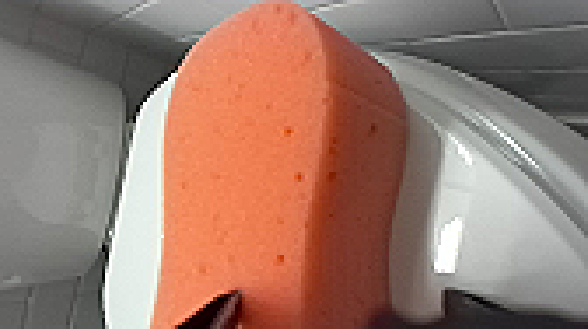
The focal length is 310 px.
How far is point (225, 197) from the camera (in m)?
0.129
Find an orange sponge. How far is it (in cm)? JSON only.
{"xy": [285, 131], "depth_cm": 11.1}
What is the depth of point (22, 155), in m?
0.408
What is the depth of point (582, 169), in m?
0.125
